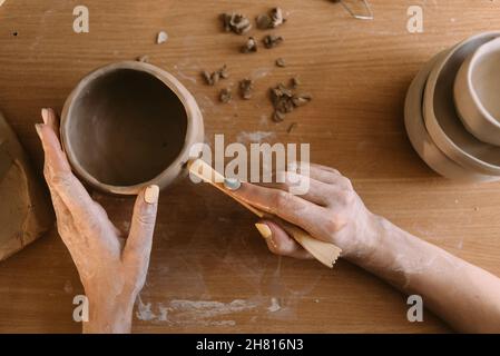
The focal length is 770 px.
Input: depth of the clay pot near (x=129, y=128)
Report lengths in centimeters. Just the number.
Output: 69.9
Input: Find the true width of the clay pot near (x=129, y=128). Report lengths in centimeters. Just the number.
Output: 12.6
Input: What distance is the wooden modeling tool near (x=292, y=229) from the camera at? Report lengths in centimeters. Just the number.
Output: 66.7
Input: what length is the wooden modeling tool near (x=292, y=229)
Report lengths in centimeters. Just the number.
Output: 15.0
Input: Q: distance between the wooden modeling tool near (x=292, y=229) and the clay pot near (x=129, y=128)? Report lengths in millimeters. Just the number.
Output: 174
